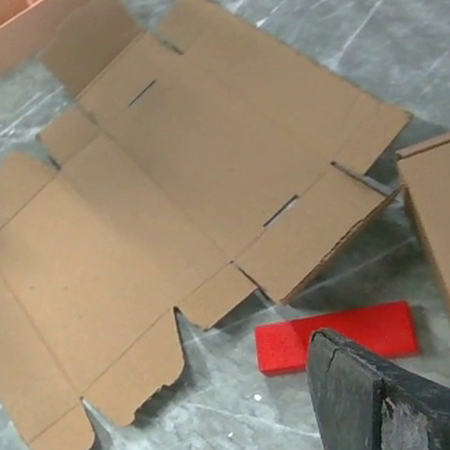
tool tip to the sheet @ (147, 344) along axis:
11.3 cm
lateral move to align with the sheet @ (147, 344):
left: 1.0 cm
